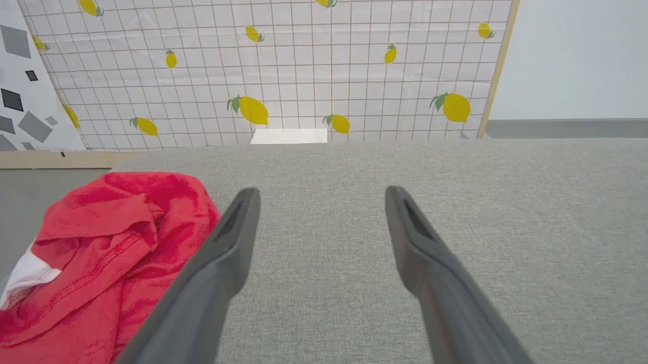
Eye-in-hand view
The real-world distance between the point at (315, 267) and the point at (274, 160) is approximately 7.4 inches.
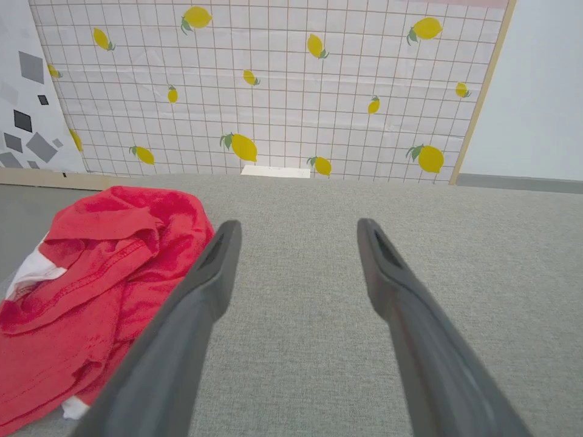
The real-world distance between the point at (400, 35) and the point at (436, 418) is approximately 35.0 inches.
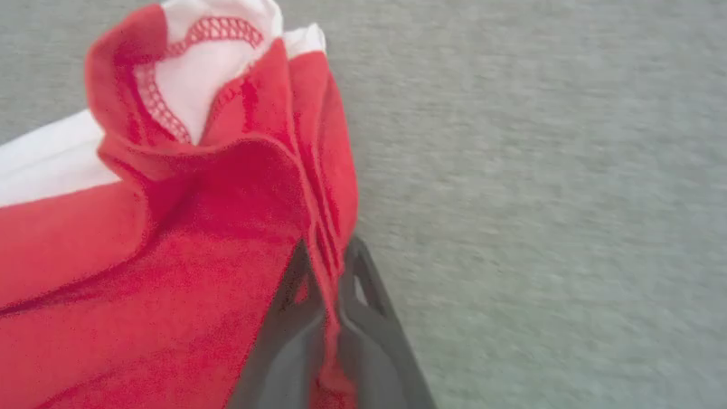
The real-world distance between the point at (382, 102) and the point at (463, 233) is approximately 1.8 inches.
